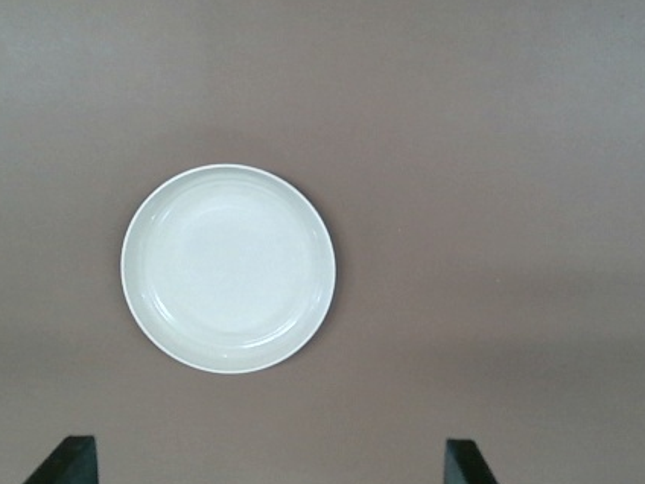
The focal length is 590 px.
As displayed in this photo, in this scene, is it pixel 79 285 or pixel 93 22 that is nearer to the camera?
pixel 93 22

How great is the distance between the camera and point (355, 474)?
60.0 centimetres

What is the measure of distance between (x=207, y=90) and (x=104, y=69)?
97 millimetres

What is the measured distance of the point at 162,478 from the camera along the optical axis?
602 millimetres

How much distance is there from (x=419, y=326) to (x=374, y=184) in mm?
144

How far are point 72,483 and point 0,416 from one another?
54.5cm

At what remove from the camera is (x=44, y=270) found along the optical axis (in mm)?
566

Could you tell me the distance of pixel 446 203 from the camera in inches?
21.85

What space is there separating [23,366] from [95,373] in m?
0.072

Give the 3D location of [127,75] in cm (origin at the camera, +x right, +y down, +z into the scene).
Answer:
(-17.9, -15.3, 53.5)

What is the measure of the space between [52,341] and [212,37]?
0.333 meters

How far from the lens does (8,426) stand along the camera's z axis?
1.947ft

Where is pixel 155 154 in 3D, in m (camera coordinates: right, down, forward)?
(-0.156, -0.082, 0.547)

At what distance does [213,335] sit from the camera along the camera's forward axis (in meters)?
0.569

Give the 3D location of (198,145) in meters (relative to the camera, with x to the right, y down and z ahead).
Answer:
(-0.115, -0.090, 0.546)

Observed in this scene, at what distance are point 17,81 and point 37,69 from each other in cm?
2.2

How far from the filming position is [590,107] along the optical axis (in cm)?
54.0

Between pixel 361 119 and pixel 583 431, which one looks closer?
pixel 361 119

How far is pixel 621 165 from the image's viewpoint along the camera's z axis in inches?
21.62

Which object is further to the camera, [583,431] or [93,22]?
[583,431]

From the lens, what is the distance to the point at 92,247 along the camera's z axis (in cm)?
56.2
